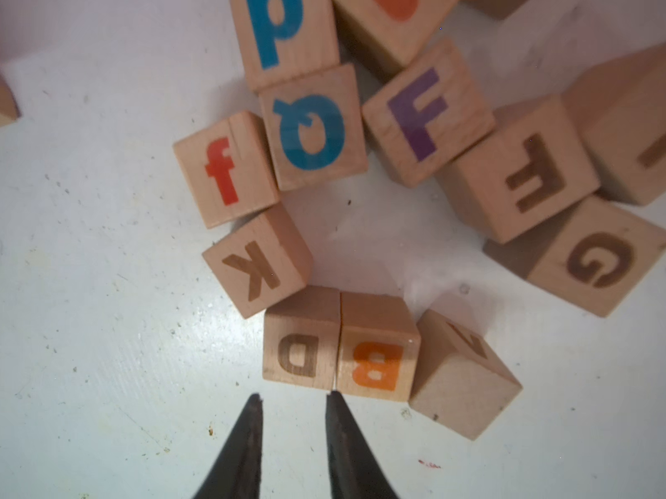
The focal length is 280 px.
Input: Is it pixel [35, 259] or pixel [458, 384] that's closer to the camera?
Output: Pixel [458, 384] is closer.
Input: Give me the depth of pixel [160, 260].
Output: Close to 134 millimetres.
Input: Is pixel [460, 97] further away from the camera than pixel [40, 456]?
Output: No
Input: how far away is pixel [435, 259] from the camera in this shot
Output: 131 millimetres, roughly.
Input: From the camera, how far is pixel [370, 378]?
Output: Depth: 113 millimetres.
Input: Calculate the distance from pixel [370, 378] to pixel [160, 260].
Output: Roughly 113 millimetres in a straight line.
